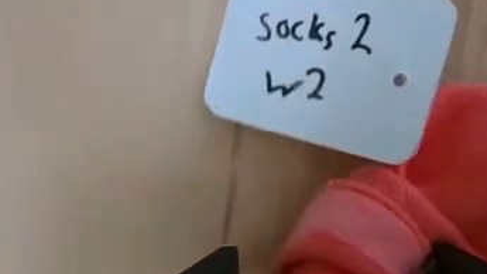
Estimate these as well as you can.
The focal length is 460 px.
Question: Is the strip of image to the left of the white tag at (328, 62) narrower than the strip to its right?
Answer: no

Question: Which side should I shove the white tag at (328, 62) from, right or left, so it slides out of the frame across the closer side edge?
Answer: left

